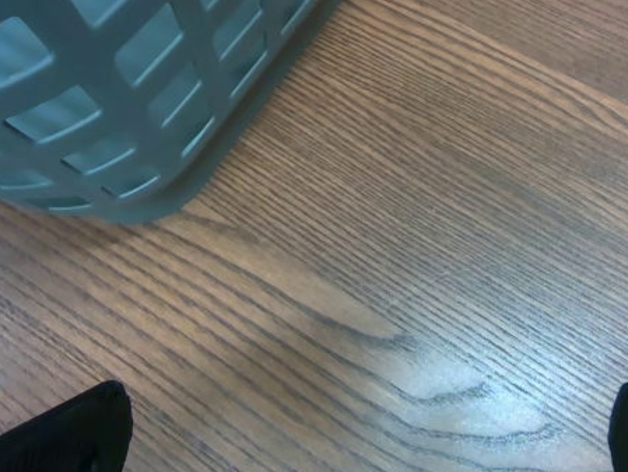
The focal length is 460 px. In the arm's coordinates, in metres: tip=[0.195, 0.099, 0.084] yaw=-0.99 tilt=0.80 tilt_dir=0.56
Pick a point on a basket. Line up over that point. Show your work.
Basket: at (143, 86)
Where the gripper would land: (356, 409)
Gap right in the picture ≈ -0.062 m
Gap up in the picture ≈ 0.085 m
Picture right, in the arm's axes = (cos(yaw), sin(yaw)) = (cos(-0.99), sin(-0.99)) = (0.549, -0.836)
Picture up, in the arm's axes = (-sin(yaw), cos(yaw)) = (0.836, 0.549)
Move = gap right × picture right + gap up × picture up = -0.062 × (0.549, -0.836) + 0.085 × (0.836, 0.549) = (0.037, 0.098) m
Target = tip + move = (0.195, 0.099) + (0.037, 0.098) = (0.232, 0.197) m
Distance to move = √(0.037² + 0.098²) = 0.105 m
Lined up to begin with (within 0.02 m)? 0.105 ≥ 0.02, so no
